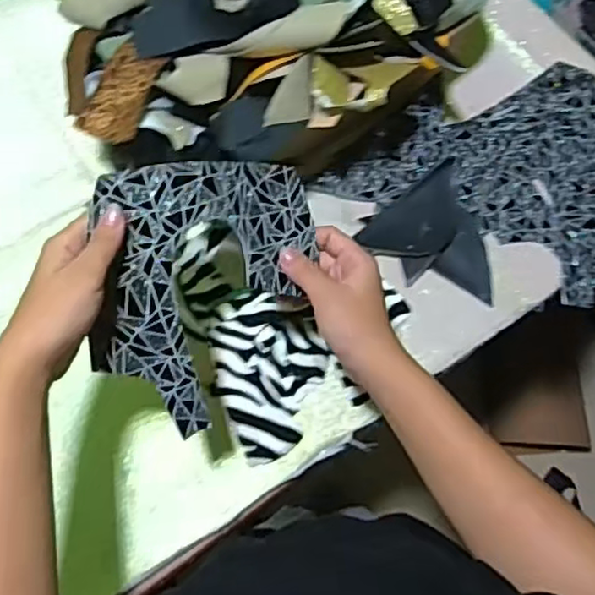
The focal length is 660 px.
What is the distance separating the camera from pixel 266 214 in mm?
473

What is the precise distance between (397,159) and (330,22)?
18.5cm

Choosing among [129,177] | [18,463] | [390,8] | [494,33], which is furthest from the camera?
[494,33]

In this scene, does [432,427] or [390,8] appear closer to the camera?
[432,427]

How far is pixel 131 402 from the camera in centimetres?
58.8

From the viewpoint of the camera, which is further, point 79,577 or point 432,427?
point 79,577

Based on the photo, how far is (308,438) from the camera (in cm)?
59.0

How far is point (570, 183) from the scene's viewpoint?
2.160ft

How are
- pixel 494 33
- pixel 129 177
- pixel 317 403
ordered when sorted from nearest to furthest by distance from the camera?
pixel 129 177 → pixel 317 403 → pixel 494 33

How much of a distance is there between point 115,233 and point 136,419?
0.750 feet

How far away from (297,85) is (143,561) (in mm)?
398

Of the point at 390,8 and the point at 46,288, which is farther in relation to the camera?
the point at 390,8

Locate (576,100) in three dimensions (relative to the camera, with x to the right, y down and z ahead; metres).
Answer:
(0.286, -0.205, 0.677)

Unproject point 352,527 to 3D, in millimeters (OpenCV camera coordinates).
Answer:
(26, 109, 344)

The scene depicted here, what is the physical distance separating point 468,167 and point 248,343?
28.0 cm

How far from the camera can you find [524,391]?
133.9 centimetres

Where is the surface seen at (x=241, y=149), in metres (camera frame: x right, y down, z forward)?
(-0.045, -0.118, 0.505)

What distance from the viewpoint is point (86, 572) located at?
0.55 metres

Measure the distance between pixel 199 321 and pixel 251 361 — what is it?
0.06m

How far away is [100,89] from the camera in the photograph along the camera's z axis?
0.50 meters

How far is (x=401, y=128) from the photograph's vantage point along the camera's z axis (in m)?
0.65

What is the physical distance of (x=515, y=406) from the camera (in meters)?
1.34

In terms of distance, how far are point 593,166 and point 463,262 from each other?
0.17 metres
